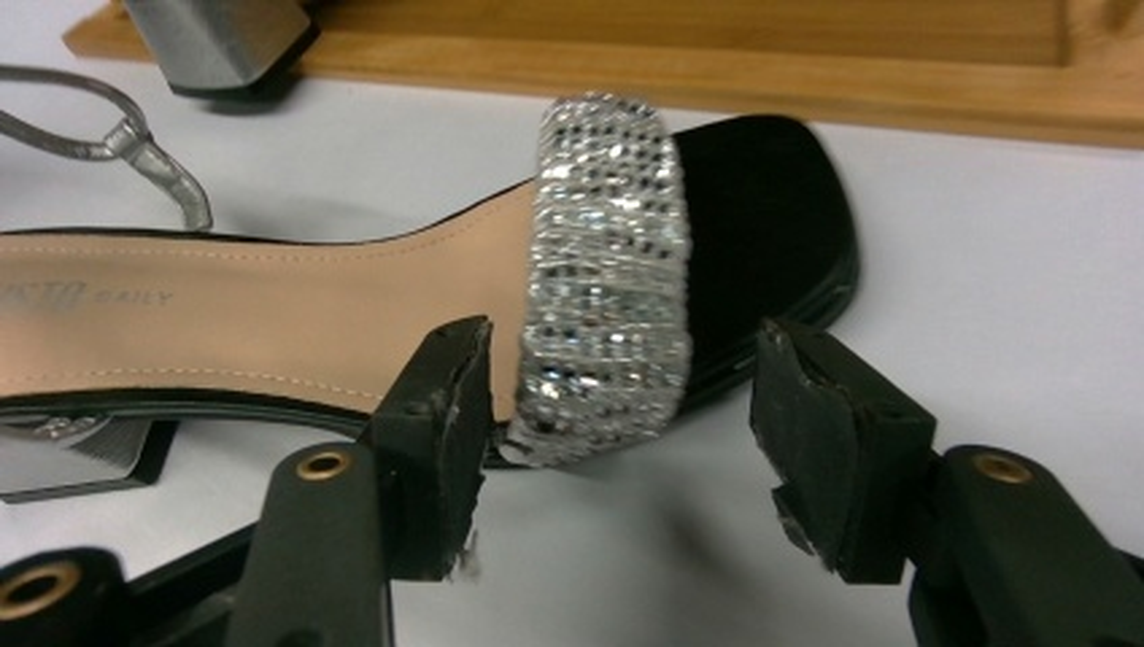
estimated width of the rhinestone toe strap: 3 centimeters
